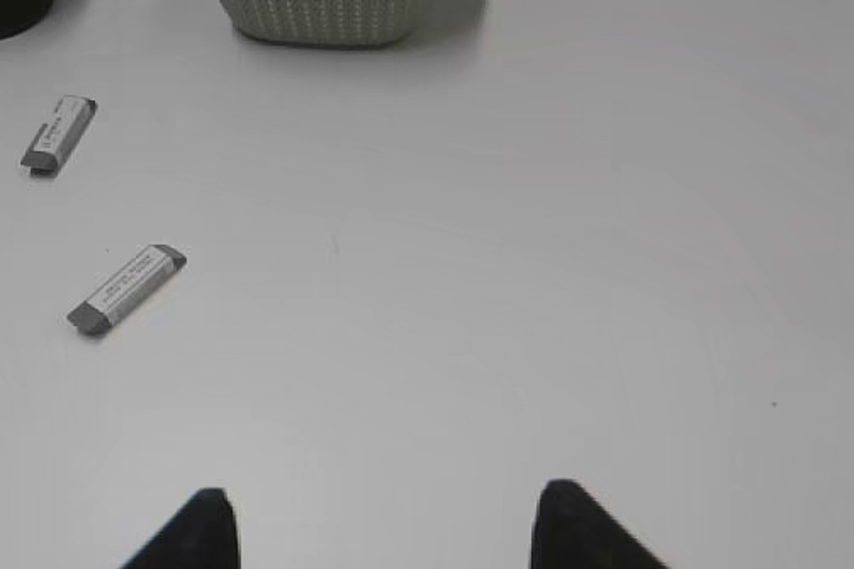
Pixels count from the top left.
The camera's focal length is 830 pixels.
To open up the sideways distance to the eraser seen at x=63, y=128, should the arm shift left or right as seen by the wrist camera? right
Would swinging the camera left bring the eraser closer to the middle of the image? yes
